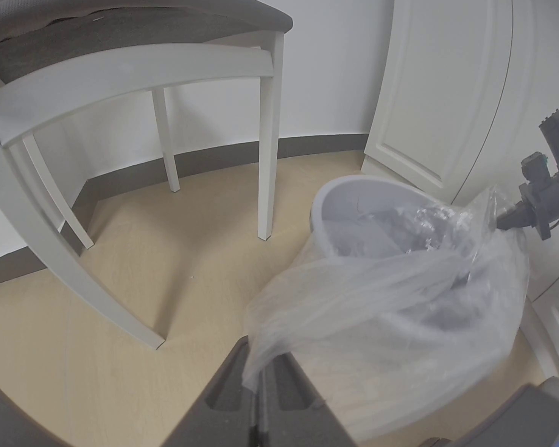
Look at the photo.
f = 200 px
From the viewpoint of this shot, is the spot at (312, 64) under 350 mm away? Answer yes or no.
No

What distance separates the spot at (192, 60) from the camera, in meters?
0.141 m, roughly.

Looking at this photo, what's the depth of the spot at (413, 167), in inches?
23.6 in from the camera.

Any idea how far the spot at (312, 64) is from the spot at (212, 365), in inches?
Approximately 37.5 in.

